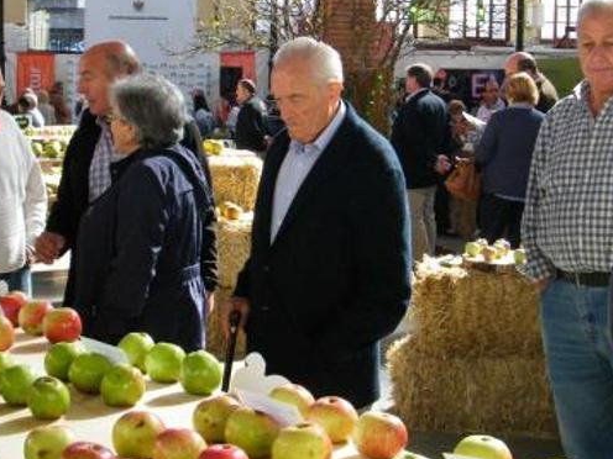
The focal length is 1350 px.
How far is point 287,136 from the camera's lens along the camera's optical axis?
409 cm

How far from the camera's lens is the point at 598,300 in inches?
145

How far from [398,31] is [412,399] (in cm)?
568

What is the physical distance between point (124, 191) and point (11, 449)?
1516 mm

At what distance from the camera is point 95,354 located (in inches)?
122

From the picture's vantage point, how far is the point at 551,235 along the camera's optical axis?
3848 mm

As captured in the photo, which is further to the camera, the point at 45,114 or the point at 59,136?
the point at 45,114

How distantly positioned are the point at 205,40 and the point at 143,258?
37.1ft

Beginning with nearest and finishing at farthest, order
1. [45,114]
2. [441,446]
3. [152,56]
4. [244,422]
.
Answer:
[244,422] → [441,446] → [152,56] → [45,114]

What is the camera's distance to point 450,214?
14.4 metres

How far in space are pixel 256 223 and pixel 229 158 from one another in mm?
7141

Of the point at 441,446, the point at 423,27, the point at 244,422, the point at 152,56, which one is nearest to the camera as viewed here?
the point at 244,422

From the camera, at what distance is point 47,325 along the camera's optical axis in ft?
11.7

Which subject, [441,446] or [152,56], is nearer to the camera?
[441,446]

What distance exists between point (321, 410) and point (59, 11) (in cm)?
2661

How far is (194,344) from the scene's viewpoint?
4.38 m

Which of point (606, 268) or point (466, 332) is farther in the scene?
point (466, 332)

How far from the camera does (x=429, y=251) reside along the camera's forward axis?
419 inches

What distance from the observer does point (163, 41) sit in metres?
13.3

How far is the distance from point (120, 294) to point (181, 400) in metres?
1.07

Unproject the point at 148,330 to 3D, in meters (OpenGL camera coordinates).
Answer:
(-0.49, -0.32, -4.23)

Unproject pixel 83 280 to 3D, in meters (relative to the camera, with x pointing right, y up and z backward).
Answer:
(-0.69, -0.16, -4.16)

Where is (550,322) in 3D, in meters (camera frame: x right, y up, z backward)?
(0.69, -0.27, -3.86)
